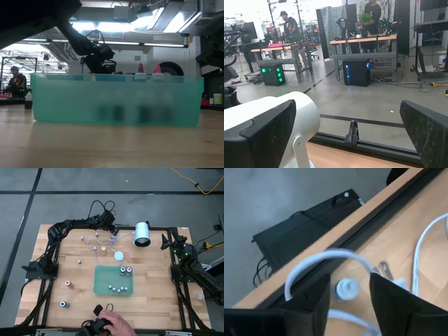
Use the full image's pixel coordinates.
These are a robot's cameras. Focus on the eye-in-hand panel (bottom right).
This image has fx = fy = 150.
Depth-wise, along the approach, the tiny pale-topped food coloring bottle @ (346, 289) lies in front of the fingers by 4 cm.
